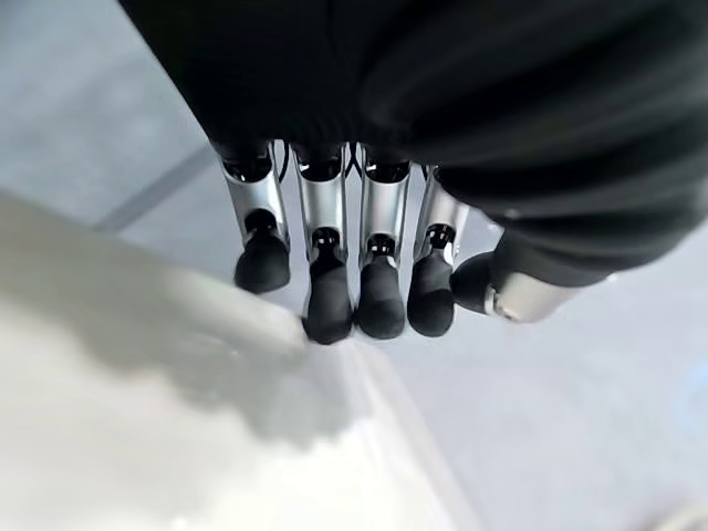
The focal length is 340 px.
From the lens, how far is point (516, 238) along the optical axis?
0.297 feet

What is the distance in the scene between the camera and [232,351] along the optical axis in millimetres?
81

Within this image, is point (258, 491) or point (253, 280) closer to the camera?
point (258, 491)

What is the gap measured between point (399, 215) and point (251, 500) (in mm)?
106

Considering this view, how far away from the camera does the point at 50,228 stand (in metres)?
0.067

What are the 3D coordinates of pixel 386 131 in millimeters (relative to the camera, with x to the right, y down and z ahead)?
(5, -27, 61)

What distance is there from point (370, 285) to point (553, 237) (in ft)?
0.232

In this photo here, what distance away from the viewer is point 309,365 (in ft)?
0.321

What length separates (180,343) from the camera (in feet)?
0.231

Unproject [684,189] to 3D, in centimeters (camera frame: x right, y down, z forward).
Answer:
(5.2, -1.5, 5.5)

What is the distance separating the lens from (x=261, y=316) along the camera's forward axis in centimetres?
9.8

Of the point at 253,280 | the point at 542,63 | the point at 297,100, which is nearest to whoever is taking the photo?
the point at 542,63

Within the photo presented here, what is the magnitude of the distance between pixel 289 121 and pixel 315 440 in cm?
7.5

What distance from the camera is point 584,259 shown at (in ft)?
0.275

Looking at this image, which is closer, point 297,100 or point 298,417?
point 297,100

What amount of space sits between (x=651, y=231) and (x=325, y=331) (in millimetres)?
82

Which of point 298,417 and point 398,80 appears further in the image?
point 298,417

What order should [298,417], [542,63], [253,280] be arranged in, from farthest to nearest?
[253,280]
[298,417]
[542,63]

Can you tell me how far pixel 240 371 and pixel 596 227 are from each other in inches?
3.21

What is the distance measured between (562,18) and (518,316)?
0.314 feet

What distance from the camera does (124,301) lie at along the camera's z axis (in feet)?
0.216

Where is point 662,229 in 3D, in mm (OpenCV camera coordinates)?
(58, -11, 67)

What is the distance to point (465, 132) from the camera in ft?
0.173
